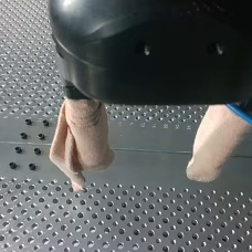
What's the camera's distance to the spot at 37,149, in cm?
54.6

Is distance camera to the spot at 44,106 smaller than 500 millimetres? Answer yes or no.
No.

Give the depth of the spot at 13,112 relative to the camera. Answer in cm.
60.2

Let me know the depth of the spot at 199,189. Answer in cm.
49.4

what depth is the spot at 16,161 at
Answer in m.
0.531

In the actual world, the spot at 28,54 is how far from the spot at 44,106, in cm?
16.0

